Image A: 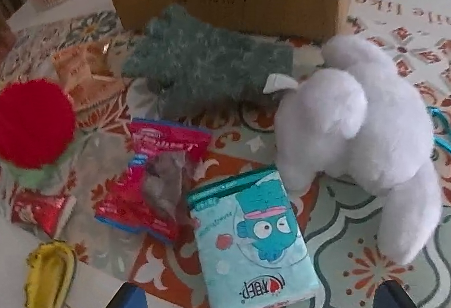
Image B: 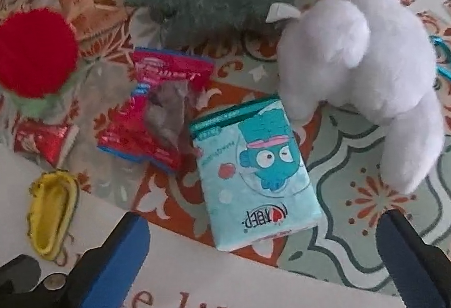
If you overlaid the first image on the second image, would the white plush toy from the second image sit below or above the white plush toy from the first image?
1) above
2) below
1
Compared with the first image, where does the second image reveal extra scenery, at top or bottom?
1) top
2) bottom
2
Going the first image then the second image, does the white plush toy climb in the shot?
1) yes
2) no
1
